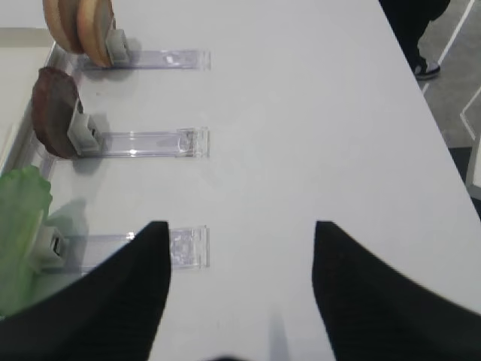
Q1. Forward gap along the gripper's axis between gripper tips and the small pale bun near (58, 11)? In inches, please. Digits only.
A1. 13

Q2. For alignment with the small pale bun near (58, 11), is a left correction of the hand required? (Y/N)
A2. Y.

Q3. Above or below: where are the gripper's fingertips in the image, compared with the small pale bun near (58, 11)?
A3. Below.

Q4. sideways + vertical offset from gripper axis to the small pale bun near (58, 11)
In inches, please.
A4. 8 left / 3 up

